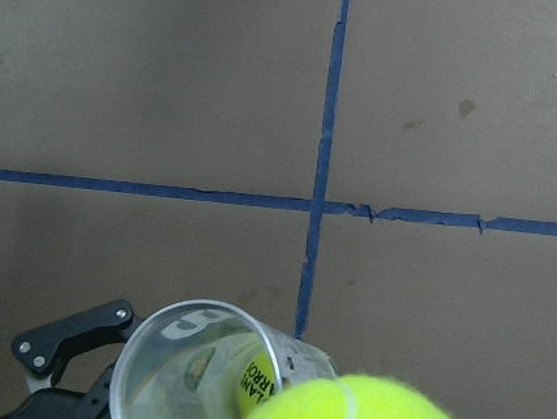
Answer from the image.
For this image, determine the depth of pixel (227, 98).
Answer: It's about 52.5 centimetres away.
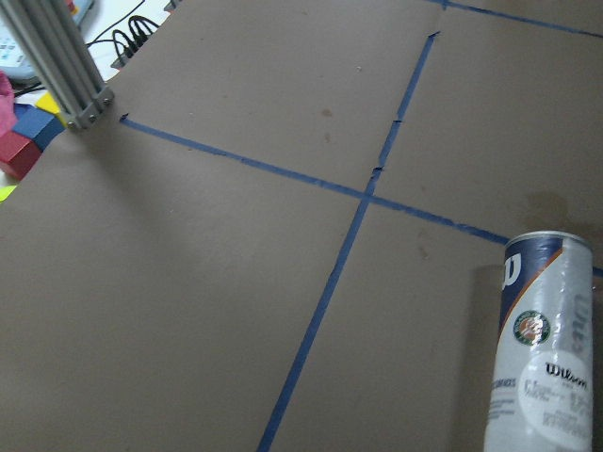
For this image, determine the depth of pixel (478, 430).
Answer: It's about 38.4 centimetres away.
